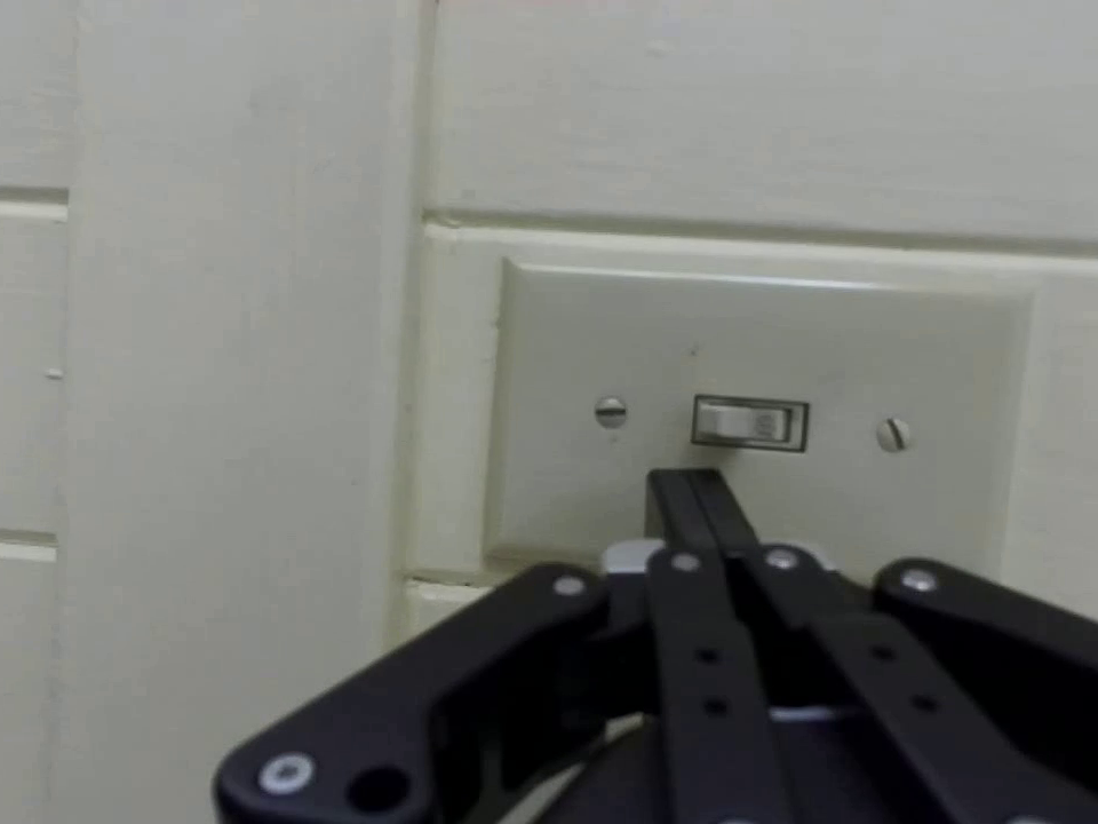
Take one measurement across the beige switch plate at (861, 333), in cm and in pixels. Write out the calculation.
Actual size ~ 12.7 cm
Edge pixels: (419, 400), (1015, 424)
Size in the image = sqrt((1015 - 419)**2 + (424 - 400)**2) = 596 px
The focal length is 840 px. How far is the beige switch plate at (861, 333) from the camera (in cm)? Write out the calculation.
Distance from the camera = focal length * actual size / size in the image = 840 * 12.7 / 596 = 17.9 cm
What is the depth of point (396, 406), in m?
0.179
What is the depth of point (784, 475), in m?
0.178
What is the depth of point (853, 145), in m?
0.177
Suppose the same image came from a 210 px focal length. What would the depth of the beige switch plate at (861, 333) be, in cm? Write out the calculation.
Distance from the camera = focal length * actual size / size in the image = 210 * 12.7 / 596 = 4.5 cm
